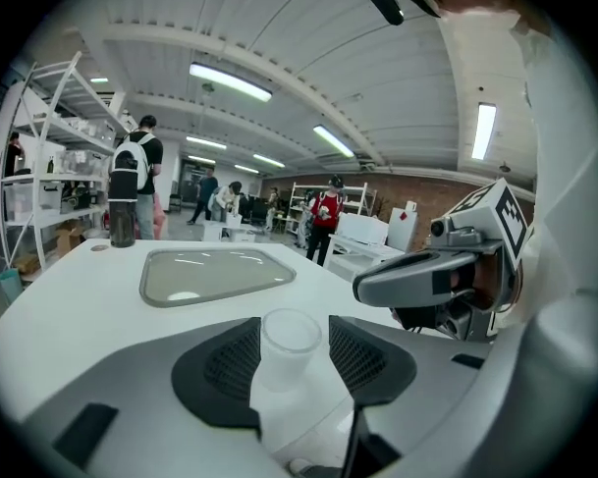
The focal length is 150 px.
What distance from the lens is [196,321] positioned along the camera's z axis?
0.183 m

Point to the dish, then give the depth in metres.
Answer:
(212, 274), 0.319 metres

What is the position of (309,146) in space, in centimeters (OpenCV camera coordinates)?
(32.8, -281.9, 412.4)

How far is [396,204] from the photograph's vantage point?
3.400 metres

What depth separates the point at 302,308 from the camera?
286mm

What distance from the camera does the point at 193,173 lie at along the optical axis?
17.120 feet

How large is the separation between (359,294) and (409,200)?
417.0 centimetres

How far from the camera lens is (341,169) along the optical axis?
449.7cm

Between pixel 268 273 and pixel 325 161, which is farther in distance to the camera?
pixel 325 161

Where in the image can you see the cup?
(285,368)

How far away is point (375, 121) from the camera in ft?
7.217

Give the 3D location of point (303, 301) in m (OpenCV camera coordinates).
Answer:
(0.011, 0.139, 0.313)

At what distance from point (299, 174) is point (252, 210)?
104.63 inches

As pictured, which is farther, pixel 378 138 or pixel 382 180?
pixel 382 180

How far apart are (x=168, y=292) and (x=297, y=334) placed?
0.240m

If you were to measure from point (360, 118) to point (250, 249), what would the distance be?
3191mm

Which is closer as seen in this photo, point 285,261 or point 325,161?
point 285,261

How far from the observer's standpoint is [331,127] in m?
2.834

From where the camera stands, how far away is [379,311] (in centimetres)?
31.9
